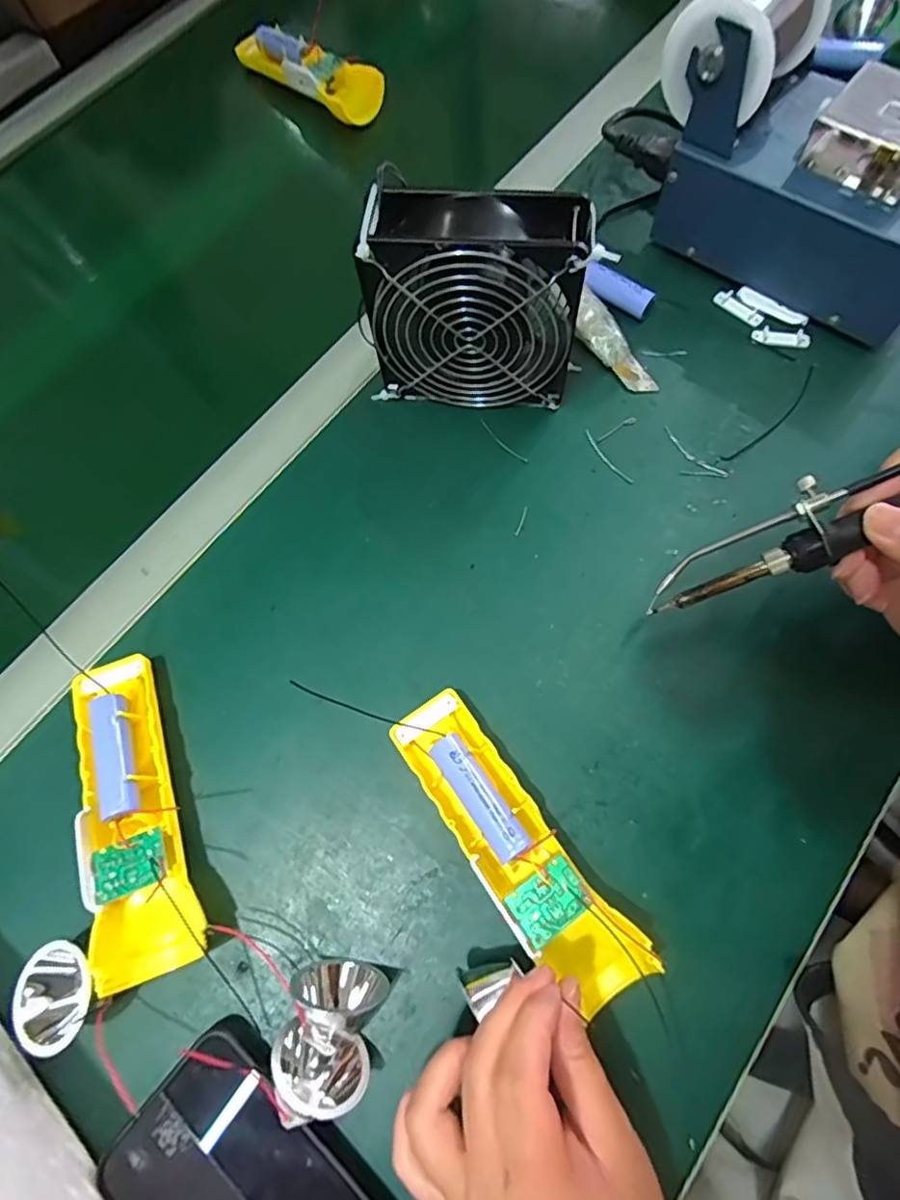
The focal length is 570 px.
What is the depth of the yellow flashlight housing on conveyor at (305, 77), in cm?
51.1
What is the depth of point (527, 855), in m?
0.272
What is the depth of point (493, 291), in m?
0.317
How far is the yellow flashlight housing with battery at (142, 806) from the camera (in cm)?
30.3
